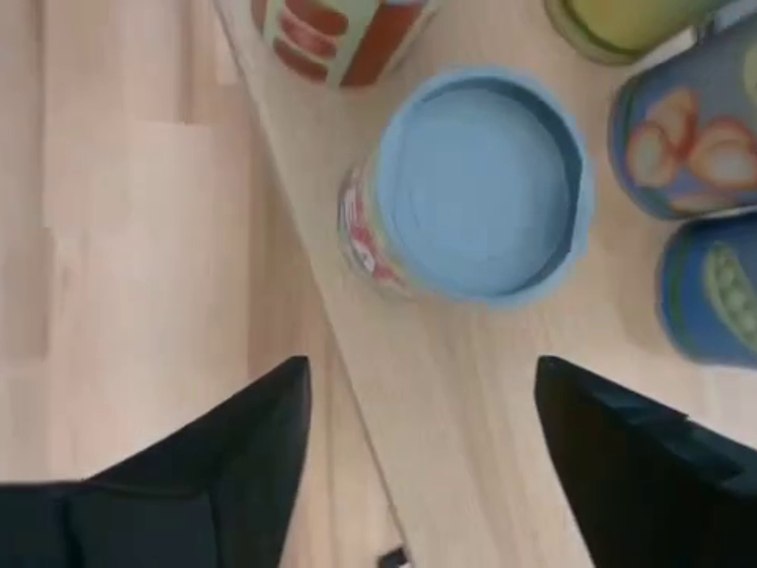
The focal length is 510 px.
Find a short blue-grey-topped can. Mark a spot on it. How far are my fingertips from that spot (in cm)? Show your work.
Where the fingertips would meet: pixel (430, 373), depth ≈ 10.9 cm
Short blue-grey-topped can: pixel (466, 212), depth ≈ 13.3 cm
Ahead = object depth - fingertip depth = 13.3 - 10.9 = 2.4 cm
Right of the fingertips ≈ 1.2 cm
Down from the fingertips ≈ -3.8 cm
Straight-line distance = √(ahead² + right² + down²) = √(2.4² + 1.2² + (-3.8)²) = 4.7 cm
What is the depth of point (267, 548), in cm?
7.7
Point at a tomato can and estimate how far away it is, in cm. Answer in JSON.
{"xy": [343, 40], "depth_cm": 14.9}
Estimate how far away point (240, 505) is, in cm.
6.5
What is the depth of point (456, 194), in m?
0.133
